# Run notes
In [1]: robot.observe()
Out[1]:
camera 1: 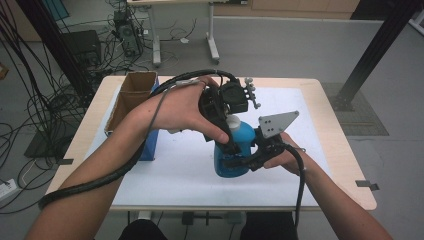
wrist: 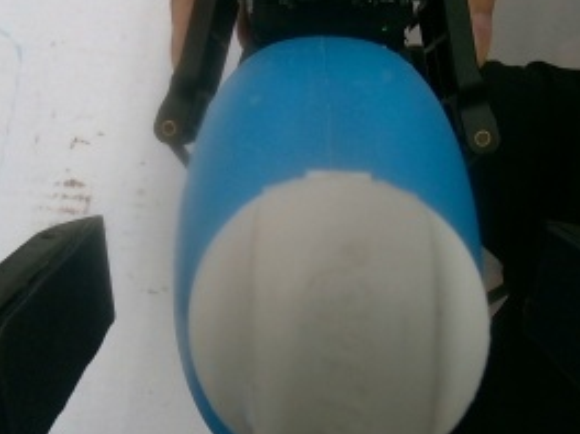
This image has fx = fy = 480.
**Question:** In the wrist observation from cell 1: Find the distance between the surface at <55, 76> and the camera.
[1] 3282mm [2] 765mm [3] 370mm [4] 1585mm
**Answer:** [3] 370mm

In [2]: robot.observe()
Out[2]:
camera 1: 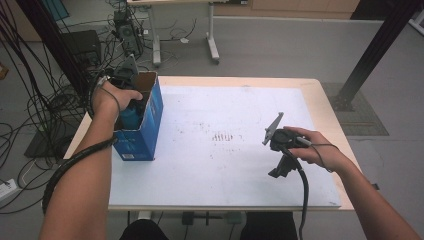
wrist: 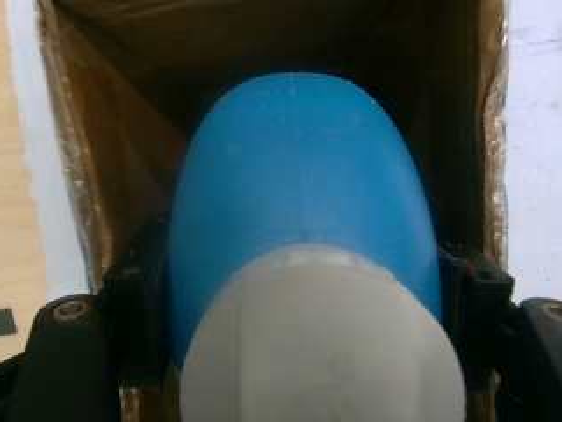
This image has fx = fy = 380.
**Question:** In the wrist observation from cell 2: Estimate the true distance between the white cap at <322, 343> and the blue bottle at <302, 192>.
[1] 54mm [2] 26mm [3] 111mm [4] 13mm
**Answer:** [2] 26mm

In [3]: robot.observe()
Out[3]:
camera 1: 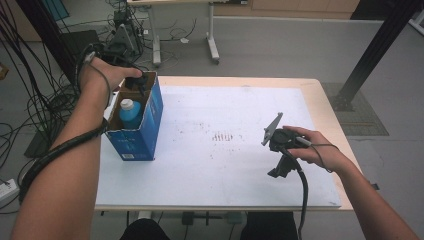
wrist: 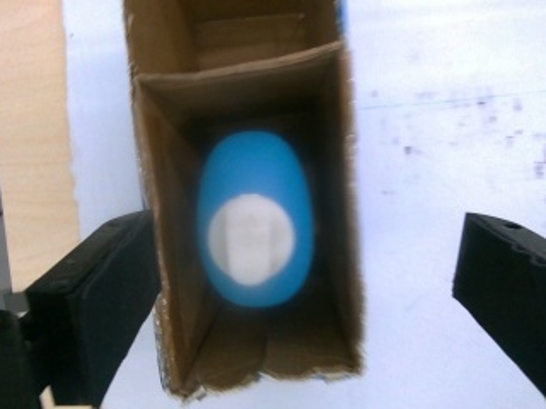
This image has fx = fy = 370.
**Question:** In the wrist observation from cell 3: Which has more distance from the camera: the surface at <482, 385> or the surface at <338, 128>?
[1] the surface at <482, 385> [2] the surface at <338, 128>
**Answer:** [1] the surface at <482, 385>

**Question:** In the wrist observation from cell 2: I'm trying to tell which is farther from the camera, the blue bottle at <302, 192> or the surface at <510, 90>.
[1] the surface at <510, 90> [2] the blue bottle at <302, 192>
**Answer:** [1] the surface at <510, 90>

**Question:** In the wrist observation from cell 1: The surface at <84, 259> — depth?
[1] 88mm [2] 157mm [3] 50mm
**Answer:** [1] 88mm

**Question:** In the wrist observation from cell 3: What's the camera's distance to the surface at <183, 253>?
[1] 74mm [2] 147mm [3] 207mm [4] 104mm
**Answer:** [3] 207mm

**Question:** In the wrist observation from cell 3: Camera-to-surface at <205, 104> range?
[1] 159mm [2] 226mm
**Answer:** [2] 226mm

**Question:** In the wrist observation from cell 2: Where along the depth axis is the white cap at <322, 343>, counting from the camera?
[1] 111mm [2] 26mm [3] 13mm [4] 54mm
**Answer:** [4] 54mm

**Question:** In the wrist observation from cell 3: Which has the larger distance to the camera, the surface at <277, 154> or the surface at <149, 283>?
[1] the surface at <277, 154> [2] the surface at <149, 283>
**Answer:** [1] the surface at <277, 154>

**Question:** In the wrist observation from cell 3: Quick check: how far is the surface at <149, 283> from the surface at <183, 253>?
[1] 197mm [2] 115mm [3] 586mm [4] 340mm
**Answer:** [2] 115mm

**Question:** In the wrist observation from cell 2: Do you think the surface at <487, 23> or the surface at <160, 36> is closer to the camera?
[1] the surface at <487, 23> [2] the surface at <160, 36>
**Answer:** [1] the surface at <487, 23>

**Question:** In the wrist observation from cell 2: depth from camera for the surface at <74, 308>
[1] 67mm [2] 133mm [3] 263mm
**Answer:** [1] 67mm

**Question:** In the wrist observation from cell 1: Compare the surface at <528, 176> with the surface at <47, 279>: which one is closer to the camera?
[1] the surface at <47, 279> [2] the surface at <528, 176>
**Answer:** [1] the surface at <47, 279>

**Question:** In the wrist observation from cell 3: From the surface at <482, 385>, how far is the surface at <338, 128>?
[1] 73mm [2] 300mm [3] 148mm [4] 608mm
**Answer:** [2] 300mm

